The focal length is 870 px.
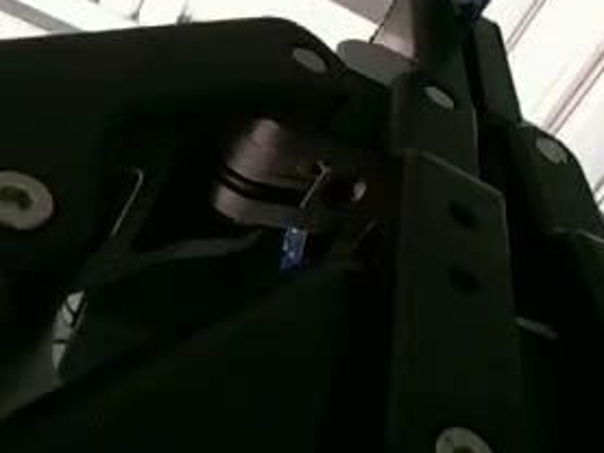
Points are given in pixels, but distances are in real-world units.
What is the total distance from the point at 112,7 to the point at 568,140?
0.665 ft

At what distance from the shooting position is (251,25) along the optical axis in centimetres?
11.6

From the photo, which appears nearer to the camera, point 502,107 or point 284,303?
point 284,303

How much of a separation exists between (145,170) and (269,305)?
0.091ft

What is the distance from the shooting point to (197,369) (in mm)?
74

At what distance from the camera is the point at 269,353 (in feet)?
0.257

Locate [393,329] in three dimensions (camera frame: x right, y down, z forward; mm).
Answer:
(8, 9, 78)

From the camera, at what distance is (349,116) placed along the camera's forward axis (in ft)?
0.384

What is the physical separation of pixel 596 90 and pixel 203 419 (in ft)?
1.057

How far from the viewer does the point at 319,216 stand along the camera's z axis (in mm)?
114

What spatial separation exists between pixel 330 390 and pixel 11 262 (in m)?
0.029

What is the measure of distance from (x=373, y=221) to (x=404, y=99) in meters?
0.026

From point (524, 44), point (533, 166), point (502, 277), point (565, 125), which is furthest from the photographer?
point (565, 125)

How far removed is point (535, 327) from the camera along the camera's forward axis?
0.326ft

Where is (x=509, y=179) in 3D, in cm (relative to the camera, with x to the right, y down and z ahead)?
(3.0, -0.7, 12.2)

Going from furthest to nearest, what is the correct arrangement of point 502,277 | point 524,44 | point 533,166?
1. point 524,44
2. point 533,166
3. point 502,277

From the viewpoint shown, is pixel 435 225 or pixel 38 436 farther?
pixel 435 225

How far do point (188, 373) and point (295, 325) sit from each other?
0.50 inches

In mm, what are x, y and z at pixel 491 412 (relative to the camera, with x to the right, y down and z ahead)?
(16, 16, 75)

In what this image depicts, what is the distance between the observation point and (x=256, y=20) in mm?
117

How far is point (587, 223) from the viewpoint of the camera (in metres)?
0.116

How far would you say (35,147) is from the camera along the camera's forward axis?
0.083m

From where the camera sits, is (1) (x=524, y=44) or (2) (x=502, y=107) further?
(1) (x=524, y=44)
